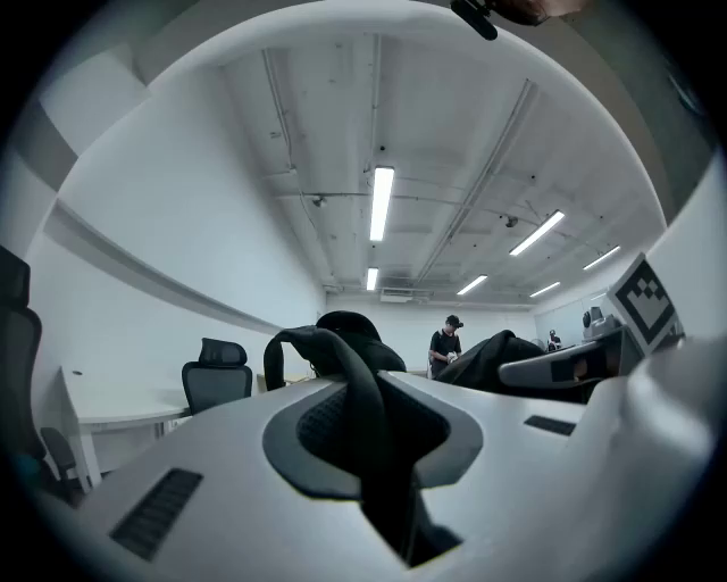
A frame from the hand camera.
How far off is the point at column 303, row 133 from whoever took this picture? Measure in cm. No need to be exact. ~141 centimetres
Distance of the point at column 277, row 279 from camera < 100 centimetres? no
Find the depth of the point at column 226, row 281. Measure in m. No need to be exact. ~1.34 metres
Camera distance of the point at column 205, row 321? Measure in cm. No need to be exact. ~118 centimetres
